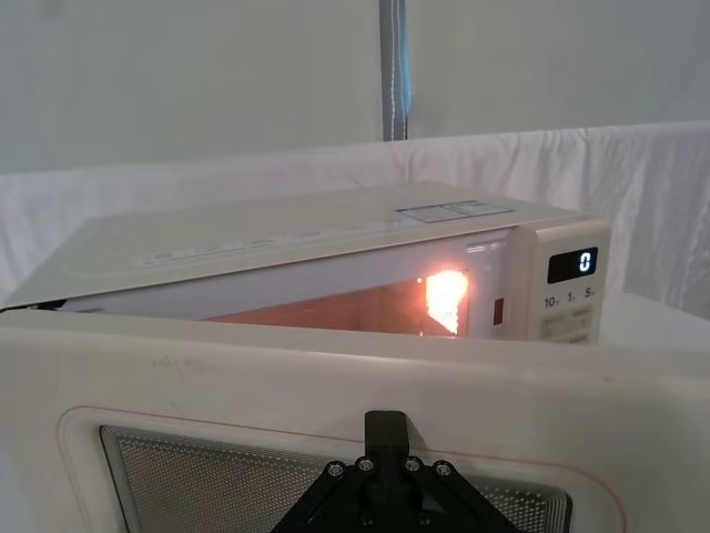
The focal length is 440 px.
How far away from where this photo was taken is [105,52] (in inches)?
28.34

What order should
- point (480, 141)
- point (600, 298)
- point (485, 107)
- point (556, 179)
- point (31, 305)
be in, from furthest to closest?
1. point (485, 107)
2. point (556, 179)
3. point (480, 141)
4. point (600, 298)
5. point (31, 305)

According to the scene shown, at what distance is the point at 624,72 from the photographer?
1064mm

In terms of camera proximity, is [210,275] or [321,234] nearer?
[210,275]

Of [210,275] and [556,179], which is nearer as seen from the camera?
[210,275]

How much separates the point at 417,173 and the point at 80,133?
0.57m

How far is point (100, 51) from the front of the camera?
71.7 cm

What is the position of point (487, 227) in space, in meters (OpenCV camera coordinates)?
(0.102, -0.032, 0.347)

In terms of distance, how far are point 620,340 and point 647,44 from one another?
0.82 meters

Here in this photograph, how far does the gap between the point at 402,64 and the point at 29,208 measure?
2.248 feet

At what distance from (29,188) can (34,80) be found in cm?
30.9

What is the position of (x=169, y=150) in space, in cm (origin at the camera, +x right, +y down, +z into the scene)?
(-34.0, -21.0, 78.5)

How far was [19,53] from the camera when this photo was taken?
2.241 ft

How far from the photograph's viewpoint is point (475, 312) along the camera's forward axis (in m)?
0.36

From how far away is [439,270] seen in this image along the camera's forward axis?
33.3 cm

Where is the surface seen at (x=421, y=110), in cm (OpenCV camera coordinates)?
(13.2, -33.0, 92.2)

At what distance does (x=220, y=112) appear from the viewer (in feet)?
2.62

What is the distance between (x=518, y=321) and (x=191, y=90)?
69.6 centimetres

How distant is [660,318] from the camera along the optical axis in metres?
0.74

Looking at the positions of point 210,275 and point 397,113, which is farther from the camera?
point 397,113

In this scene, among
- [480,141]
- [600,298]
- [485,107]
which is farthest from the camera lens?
[485,107]

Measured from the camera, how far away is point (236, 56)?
78.5 centimetres

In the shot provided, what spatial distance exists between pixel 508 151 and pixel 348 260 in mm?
528
